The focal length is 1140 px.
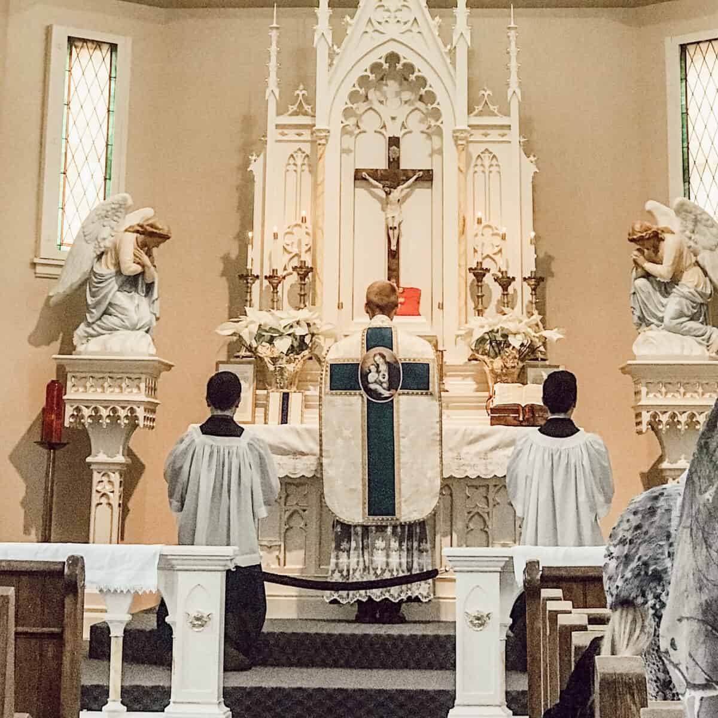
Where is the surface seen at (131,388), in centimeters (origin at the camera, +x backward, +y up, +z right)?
(-877, -23, -175)

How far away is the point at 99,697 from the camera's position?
568 centimetres

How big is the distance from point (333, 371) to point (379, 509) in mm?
937

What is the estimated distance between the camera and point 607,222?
34.3 ft

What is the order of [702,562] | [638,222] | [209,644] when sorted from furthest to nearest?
[638,222]
[209,644]
[702,562]

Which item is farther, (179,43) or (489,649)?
(179,43)

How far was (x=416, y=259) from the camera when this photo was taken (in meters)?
9.87

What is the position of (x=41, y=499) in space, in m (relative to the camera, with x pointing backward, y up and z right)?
(-9.54, -1.17, -2.65)

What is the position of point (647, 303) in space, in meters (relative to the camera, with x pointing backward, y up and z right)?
(-8.98, 0.44, 2.27)

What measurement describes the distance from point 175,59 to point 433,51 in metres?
2.63

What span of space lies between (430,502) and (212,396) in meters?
1.61

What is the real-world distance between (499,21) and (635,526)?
9.87 m

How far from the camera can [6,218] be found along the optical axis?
9.73 meters

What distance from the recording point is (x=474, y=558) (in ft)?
16.2

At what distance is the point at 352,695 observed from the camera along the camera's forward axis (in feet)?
18.6

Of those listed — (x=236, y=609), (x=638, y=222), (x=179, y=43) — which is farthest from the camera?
(x=179, y=43)

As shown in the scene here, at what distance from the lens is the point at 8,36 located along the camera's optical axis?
32.8 feet

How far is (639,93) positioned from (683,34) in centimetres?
65

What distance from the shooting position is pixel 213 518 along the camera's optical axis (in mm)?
6281

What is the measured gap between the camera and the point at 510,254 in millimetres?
9633

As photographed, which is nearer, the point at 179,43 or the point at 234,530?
the point at 234,530

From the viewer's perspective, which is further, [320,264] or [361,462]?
[320,264]

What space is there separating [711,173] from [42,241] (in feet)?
19.5
